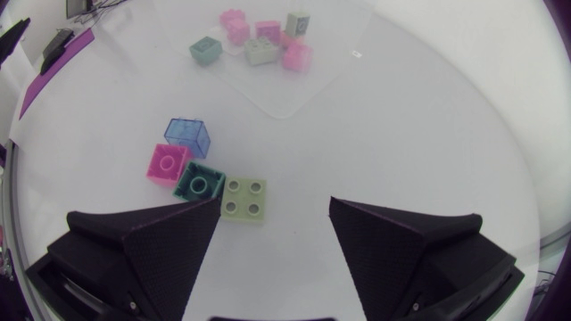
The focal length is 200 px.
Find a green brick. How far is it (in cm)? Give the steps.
Position in the image: (243, 208)
Edge pixels: (241, 221), (245, 178)
Apparent size = √((245 − 241)² + (221 − 178)²) = 43 px
Physical size ≈ 3.2 cm
Depth = focal length × physical size / apparent size = 200 × 3.2 / 43 = 14.9 cm
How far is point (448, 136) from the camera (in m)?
0.212
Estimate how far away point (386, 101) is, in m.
0.229
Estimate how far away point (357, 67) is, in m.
0.258
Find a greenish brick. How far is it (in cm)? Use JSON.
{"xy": [201, 182], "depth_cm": 14.6}
